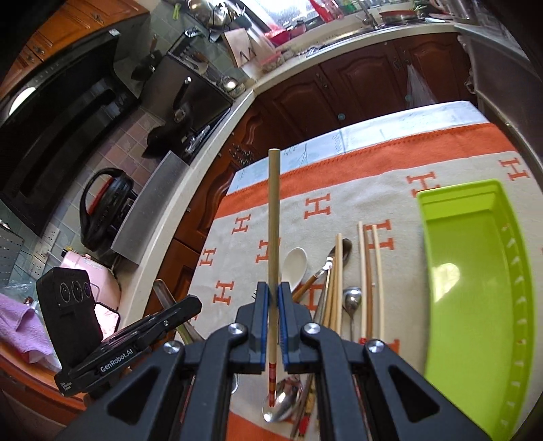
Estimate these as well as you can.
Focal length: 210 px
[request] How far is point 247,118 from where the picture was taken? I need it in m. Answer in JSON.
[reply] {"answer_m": 0.805}
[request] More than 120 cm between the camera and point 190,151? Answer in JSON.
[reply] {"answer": false}
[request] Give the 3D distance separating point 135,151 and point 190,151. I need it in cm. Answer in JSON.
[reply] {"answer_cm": 47.2}
